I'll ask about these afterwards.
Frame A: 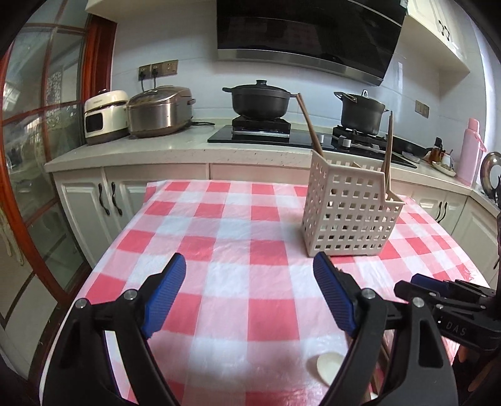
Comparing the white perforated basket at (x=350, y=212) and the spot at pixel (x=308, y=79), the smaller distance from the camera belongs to the white perforated basket at (x=350, y=212).
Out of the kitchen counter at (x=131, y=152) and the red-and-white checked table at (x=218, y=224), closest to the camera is the red-and-white checked table.
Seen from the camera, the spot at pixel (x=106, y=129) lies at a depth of 63.2 cm.
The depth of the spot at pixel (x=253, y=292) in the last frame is 22.2 cm.
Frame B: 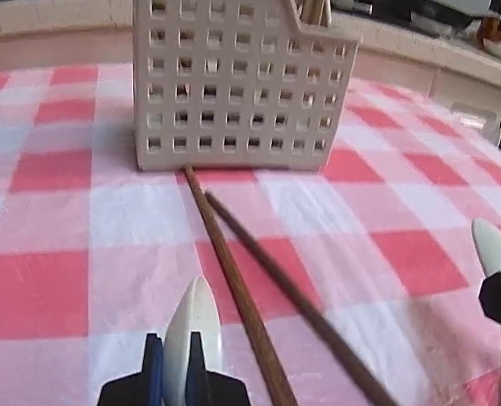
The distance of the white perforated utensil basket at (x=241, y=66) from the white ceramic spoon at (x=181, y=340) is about 18.1 cm.
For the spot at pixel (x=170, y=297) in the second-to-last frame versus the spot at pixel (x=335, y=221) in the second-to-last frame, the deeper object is the spot at pixel (x=335, y=221) in the second-to-last frame.
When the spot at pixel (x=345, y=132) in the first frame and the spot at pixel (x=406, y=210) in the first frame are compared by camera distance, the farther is the spot at pixel (x=345, y=132) in the first frame.
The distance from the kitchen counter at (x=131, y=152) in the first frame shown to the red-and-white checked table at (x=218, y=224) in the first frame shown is 36.1 cm.
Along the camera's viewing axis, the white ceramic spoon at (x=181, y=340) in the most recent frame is 11.4 cm out.
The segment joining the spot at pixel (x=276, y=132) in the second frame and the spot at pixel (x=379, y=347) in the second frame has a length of 15.7 cm.
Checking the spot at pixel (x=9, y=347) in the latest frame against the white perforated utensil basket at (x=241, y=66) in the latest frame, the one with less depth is the spot at pixel (x=9, y=347) in the latest frame.
